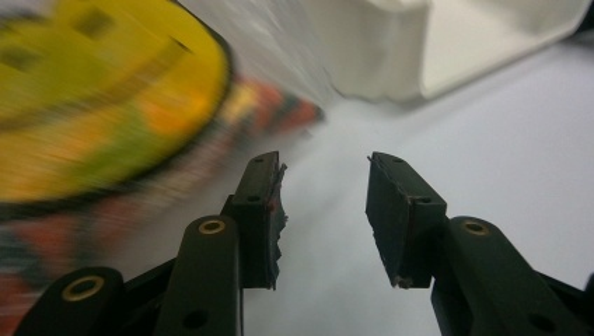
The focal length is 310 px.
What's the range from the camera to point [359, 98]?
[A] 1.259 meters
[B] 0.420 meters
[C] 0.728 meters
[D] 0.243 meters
[D] 0.243 meters
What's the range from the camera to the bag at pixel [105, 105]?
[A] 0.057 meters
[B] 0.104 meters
[B] 0.104 meters
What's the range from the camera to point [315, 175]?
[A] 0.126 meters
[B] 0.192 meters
[B] 0.192 meters
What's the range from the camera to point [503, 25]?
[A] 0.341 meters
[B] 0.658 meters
[A] 0.341 meters
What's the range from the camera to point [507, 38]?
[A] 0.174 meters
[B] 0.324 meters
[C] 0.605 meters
[B] 0.324 meters
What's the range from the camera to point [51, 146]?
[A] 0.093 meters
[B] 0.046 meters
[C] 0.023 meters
[A] 0.093 meters
